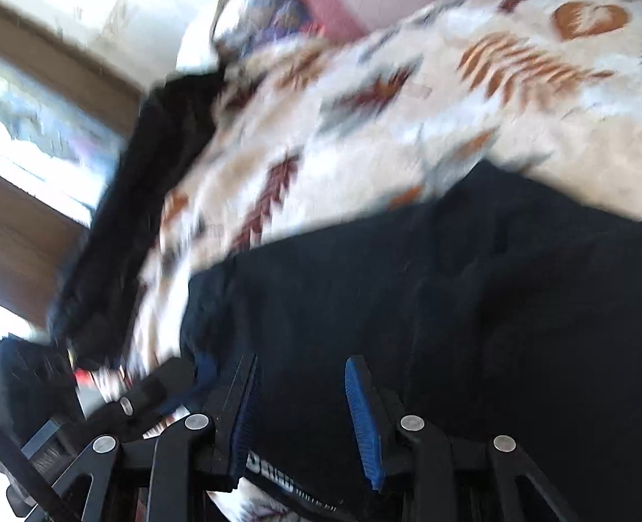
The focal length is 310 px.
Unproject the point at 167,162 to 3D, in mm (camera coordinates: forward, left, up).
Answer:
(539, 297, 198)

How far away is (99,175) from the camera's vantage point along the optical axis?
91.3 cm

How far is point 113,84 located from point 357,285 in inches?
51.84

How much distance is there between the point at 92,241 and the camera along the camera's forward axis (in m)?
0.467

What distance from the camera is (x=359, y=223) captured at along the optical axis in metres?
0.214

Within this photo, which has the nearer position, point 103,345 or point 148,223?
point 103,345

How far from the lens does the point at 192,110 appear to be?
0.614 meters

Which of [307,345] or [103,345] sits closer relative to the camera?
[307,345]

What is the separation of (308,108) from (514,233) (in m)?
0.347

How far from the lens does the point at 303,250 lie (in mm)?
231

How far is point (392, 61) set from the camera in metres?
0.340

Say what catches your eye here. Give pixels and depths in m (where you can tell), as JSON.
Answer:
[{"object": "pants", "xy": [510, 317], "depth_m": 0.137}, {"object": "window", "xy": [0, 98]}]

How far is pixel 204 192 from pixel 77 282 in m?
0.328

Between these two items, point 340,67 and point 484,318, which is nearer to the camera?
point 484,318

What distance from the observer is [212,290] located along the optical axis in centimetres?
26.1

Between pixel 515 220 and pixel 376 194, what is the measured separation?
0.121 meters

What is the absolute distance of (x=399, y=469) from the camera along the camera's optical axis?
6.1cm

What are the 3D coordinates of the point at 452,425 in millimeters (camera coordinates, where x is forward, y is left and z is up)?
(123, -63, -76)
